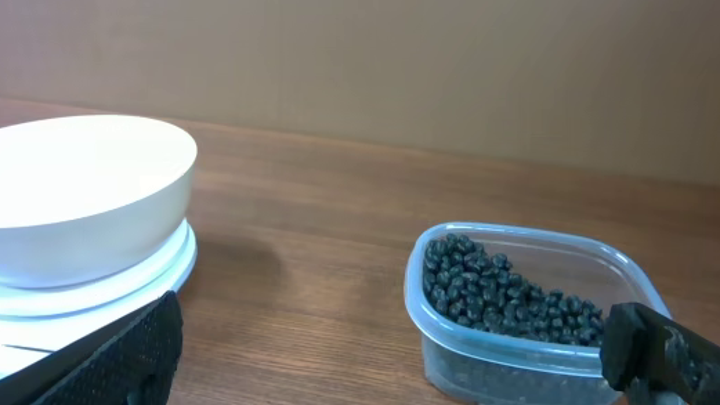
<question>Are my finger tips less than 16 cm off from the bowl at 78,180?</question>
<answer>no</answer>
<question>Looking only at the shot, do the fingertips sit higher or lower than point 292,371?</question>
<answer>higher</answer>
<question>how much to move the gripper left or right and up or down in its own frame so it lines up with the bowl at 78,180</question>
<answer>left: 27.1 cm, then down: 10.0 cm</answer>
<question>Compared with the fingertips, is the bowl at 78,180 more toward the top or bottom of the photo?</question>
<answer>top</answer>
